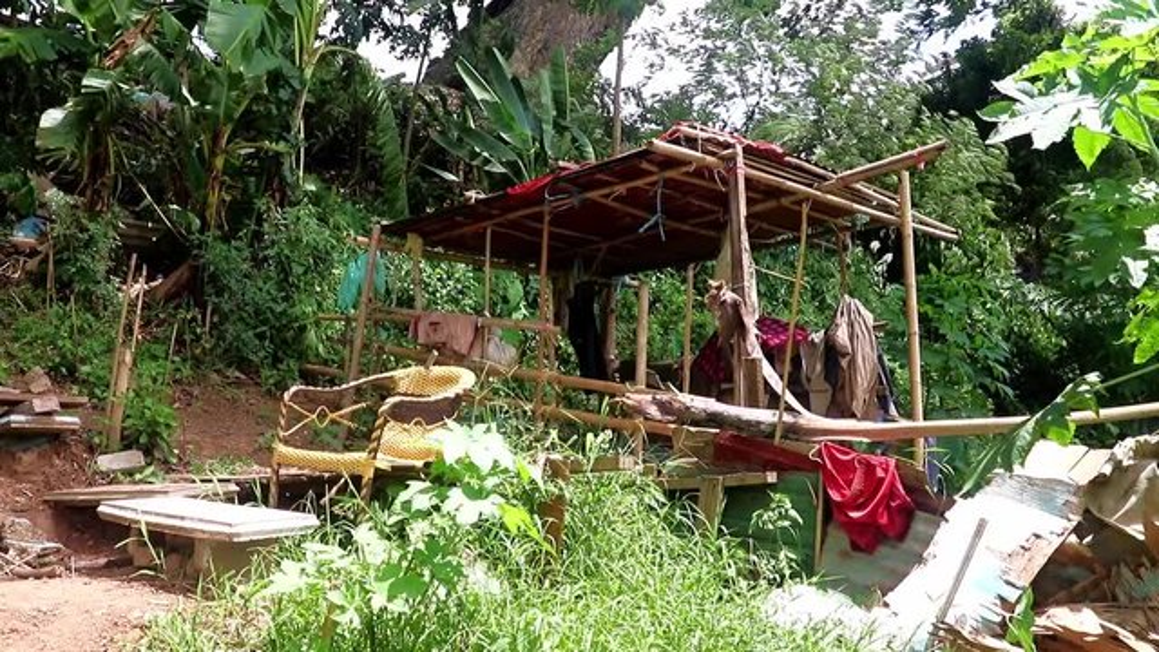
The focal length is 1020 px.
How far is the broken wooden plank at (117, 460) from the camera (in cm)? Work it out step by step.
Edge pixels: (94, 464), (145, 458)
Actual size ≈ 31.8 cm
Size in pixels = √((145 − 94)² + (464 − 458)²) = 51 px
Distance = focal length × actual size ÷ size in pixels = 1020 × 31.8 ÷ 51 = 636.0 cm
